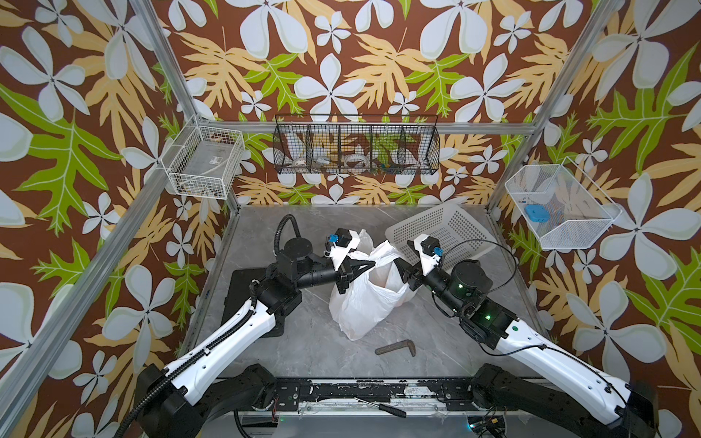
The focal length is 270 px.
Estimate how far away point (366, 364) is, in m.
0.813
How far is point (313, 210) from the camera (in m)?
1.214
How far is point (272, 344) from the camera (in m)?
0.851
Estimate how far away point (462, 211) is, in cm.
107.8
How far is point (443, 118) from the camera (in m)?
0.937
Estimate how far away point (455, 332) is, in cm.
87.5
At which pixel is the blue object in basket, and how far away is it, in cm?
(537, 213), 84.1 cm
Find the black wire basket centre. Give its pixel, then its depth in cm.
(321, 143), 100.8 cm
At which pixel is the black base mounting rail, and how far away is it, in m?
(460, 389), 0.769 m
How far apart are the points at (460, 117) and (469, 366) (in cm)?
81.9
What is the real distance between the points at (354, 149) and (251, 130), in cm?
37.6
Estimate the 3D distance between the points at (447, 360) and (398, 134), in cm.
76.4
